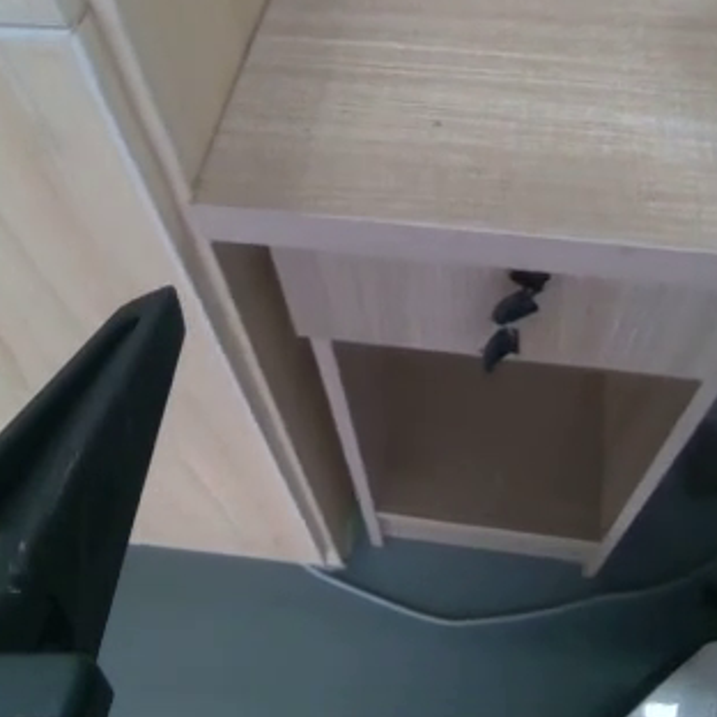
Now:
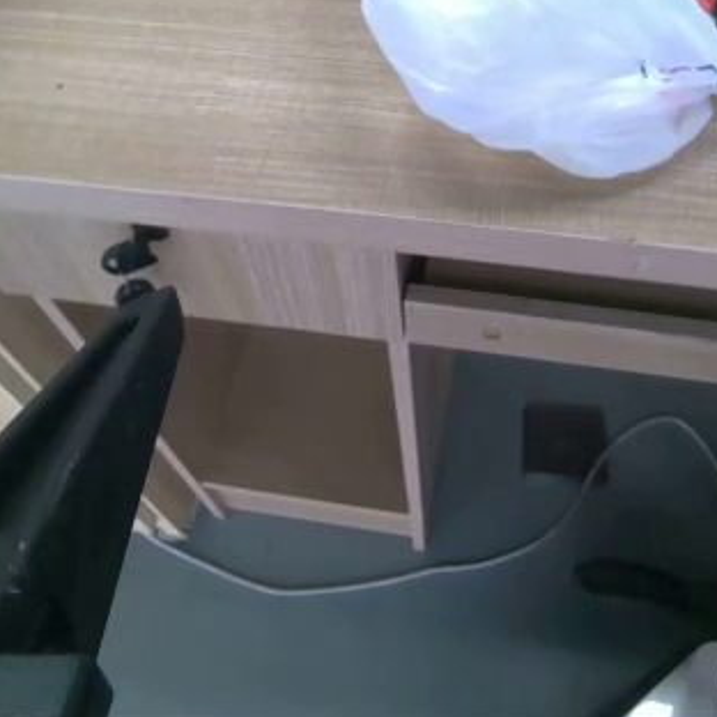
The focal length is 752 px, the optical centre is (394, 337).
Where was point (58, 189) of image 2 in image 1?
[470, 238]
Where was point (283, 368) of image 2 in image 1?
[444, 393]
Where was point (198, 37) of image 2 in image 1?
[569, 70]
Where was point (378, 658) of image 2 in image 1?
[560, 690]
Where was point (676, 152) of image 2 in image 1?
out of view
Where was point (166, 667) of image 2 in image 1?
[341, 706]
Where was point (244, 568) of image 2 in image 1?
[410, 600]
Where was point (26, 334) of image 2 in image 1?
[285, 376]
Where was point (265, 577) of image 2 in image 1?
[432, 609]
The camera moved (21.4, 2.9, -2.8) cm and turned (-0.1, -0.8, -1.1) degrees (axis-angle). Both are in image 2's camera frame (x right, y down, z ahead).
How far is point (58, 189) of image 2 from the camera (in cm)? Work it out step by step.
Match in image 1: (470, 238)
Lens distortion: small
Corrected for the turn = (470, 238) rotated by (0.1, 0.8, 1.1) degrees = (483, 238)
Shift in x = 483 - 58 = 425 px
Pixels from centre = 483 - 394 = 89 px
Depth = (focal length × move right - pixels from centre × move ahead) / shift = (752 × 21.4 - 89 × (-2.8)) / 425 = (16092.8 - (-249.2)) / 425 = 16342 / 425 = 38.5 cm
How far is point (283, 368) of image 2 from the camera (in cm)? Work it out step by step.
Match in image 1: (444, 393)
Lens distortion: small
Corrected for the turn = (444, 393) rotated by (0.1, 0.8, 1.1) degrees = (453, 393)
Shift in x = 453 - 283 = 170 px
Pixels from centre = 453 - 394 = 59 px
Depth = (focal length × move right - pixels from centre × move ahead) / shift = (752 × 21.4 - 59 × (-2.8)) / 170 = (16092.8 - (-165.2)) / 170 = 16258 / 170 = 95.6 cm
